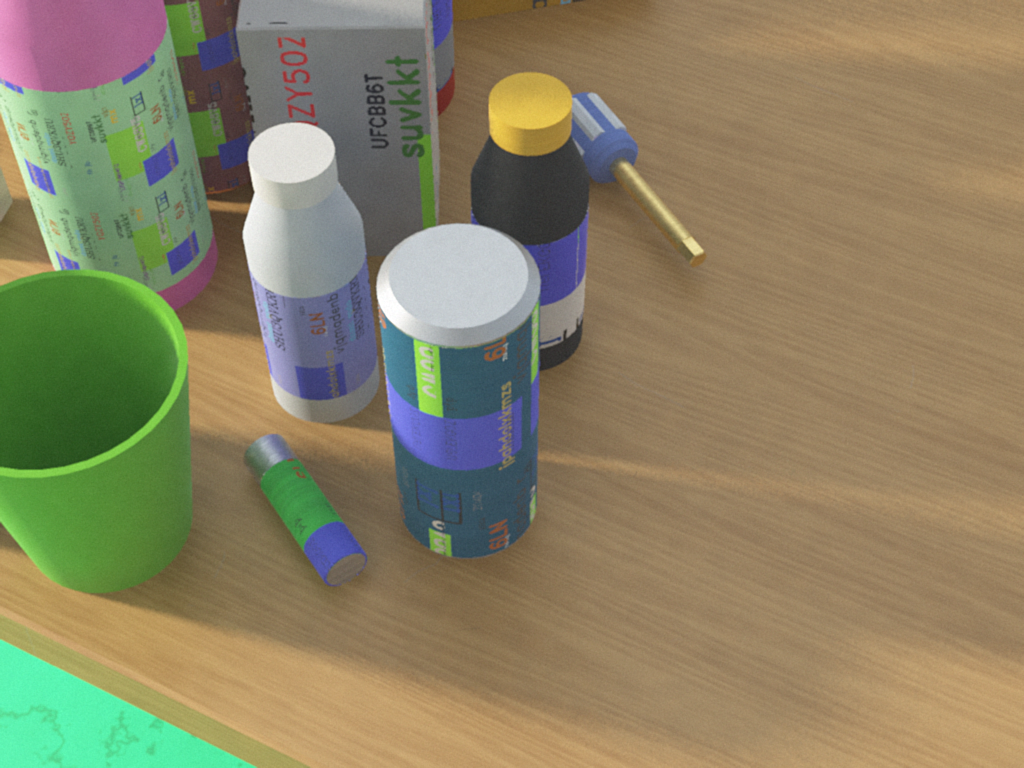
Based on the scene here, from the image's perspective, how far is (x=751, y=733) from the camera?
56.0 cm

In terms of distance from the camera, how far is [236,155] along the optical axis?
27.81 inches

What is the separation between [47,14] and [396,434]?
19.0cm

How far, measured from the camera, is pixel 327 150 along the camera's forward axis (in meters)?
0.557

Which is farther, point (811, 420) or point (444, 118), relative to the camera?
point (444, 118)

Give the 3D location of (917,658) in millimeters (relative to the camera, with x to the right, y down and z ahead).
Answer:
(147, 99, 578)

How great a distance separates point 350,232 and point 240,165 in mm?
154

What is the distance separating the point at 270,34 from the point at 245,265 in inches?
5.00

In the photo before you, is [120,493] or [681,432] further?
[681,432]

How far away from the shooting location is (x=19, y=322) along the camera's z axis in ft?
1.879

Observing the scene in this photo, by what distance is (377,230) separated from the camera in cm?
68.6

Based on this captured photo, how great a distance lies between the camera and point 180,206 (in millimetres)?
646

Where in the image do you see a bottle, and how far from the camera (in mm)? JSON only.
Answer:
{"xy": [310, 277], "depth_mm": 575}

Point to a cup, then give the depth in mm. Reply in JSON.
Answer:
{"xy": [79, 408], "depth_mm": 609}

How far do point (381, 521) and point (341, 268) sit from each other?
0.334 ft

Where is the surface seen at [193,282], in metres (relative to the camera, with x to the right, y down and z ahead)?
(-0.136, -0.043, 0.679)

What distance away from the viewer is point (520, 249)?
1.710ft

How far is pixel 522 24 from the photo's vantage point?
796 millimetres

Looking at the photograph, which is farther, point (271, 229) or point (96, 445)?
point (96, 445)
